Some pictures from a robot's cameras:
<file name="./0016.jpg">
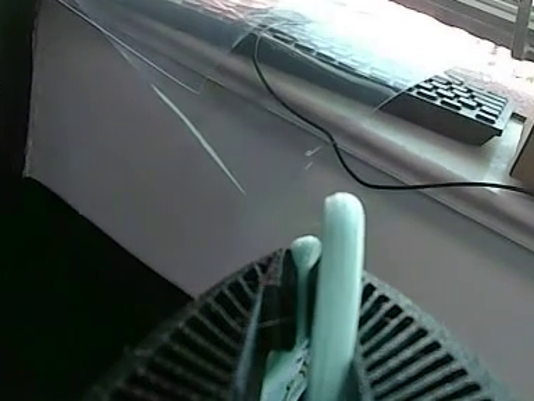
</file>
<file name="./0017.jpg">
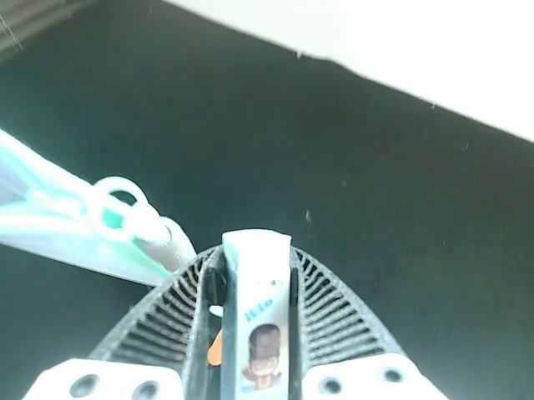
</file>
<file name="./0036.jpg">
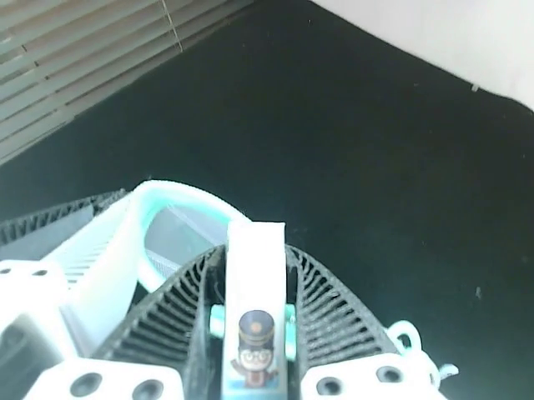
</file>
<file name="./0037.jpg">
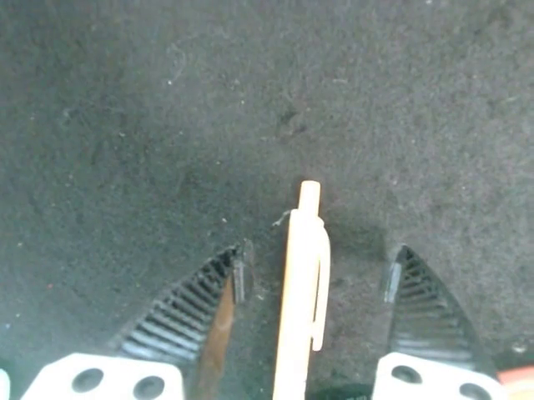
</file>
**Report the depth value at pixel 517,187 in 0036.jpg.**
Maybe 38.4 cm.

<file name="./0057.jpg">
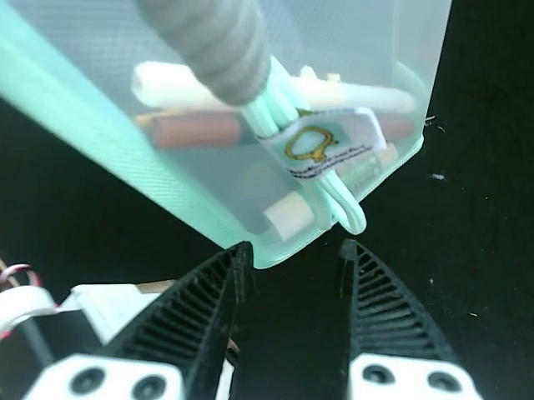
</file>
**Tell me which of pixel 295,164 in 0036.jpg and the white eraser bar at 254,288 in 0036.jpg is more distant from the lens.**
Pixel 295,164 in 0036.jpg is the more distant one.

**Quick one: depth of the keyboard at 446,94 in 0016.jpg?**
Estimated at 48.1 cm.

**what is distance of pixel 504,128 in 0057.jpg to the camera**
Somewhere near 22.7 cm.

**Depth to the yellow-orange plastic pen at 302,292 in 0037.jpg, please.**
That's 13.8 cm.

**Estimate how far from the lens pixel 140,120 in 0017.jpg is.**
49.6 cm or so.

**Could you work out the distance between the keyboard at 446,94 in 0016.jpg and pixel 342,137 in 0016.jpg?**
Best guess: 9.1 cm.

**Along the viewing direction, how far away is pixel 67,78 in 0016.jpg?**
Somewhere near 69.4 cm.

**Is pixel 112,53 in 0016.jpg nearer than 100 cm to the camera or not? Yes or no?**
Yes.

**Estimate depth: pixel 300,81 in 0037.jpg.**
12.7 cm, roughly.

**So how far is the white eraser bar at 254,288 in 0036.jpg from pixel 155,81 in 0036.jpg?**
Roughly 55.3 cm in a straight line.

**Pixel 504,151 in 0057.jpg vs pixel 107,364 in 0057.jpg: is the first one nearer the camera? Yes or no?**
No.

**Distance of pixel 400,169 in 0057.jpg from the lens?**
Its depth is about 24.3 cm.

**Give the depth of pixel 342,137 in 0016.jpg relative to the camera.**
It's 47.3 cm away.

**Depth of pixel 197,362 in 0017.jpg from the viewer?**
Depth: 8.8 cm.

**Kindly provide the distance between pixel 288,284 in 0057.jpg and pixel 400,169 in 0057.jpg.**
Looks like 10.4 cm.

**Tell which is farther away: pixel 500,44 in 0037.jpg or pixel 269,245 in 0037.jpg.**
That would be pixel 269,245 in 0037.jpg.

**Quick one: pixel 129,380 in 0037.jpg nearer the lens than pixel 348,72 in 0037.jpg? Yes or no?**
Yes.

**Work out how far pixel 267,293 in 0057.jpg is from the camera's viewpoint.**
That's 25.3 cm.

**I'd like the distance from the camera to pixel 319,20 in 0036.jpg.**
60.8 cm.

